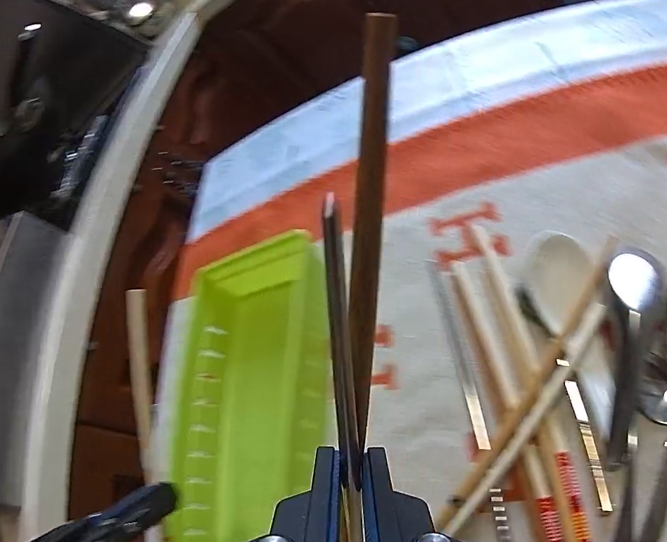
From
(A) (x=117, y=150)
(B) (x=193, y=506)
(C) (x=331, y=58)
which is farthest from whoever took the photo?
(C) (x=331, y=58)

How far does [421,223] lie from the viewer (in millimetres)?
304

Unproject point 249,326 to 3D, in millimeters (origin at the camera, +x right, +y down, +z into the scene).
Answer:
(-71, 46, 359)

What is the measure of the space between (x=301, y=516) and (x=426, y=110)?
352 millimetres

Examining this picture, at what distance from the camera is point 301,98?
1020 mm

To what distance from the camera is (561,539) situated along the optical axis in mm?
159

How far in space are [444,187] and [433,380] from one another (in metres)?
0.143

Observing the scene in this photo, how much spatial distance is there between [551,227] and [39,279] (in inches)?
21.83

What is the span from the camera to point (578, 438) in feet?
0.601

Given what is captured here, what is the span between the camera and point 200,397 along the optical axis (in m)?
0.325

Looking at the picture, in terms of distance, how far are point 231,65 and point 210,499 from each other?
0.874 m

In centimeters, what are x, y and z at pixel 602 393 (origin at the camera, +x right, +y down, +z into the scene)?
(13.6, 5.6, 18.1)

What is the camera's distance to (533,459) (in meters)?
0.190

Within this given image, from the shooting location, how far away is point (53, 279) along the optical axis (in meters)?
0.480

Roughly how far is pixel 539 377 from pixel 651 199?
0.136 meters

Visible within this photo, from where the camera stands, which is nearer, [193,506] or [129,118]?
[193,506]

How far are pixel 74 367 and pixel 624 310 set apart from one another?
0.505 meters

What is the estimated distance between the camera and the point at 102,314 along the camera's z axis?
488 millimetres

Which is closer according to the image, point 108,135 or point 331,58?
point 108,135

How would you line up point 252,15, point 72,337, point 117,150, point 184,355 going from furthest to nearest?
1. point 252,15
2. point 117,150
3. point 72,337
4. point 184,355

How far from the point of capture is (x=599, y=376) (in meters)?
0.186

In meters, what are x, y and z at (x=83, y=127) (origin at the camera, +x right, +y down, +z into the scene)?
(-0.511, -0.322, 0.757)
